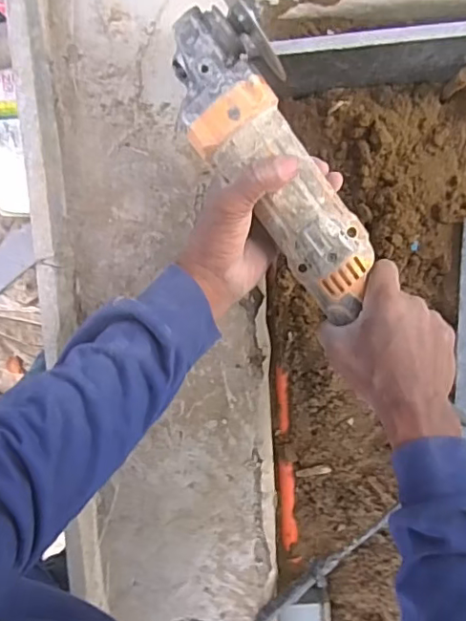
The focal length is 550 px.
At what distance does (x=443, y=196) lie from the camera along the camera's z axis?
0.557 meters

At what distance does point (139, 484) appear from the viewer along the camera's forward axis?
0.543 meters

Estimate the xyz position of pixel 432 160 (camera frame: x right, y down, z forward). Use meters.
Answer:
(0.203, -0.152, 0.555)

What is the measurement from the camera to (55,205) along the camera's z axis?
1.672 ft

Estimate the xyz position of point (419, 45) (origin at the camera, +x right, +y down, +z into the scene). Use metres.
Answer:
(0.158, -0.223, 0.465)

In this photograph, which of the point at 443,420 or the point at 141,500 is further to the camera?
the point at 141,500

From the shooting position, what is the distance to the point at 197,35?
405 mm

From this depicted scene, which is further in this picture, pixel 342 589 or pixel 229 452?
pixel 342 589

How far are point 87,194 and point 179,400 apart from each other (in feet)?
0.721

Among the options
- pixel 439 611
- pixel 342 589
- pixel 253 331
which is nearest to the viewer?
pixel 439 611

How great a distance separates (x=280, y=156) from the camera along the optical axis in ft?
1.364

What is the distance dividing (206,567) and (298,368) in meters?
0.226

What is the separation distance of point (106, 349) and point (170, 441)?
0.584 ft

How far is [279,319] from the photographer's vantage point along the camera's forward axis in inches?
23.30

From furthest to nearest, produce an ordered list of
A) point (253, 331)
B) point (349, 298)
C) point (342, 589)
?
point (342, 589)
point (253, 331)
point (349, 298)

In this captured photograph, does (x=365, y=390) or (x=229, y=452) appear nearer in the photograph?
(x=365, y=390)

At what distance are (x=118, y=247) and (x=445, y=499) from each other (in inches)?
14.27

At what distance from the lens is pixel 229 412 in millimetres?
532

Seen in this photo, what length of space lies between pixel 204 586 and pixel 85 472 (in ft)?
0.836

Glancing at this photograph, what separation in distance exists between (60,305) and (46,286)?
0.022m

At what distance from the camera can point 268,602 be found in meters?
0.539

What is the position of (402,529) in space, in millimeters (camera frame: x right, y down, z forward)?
(123, 159, 383)

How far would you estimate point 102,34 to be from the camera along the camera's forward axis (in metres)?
0.521
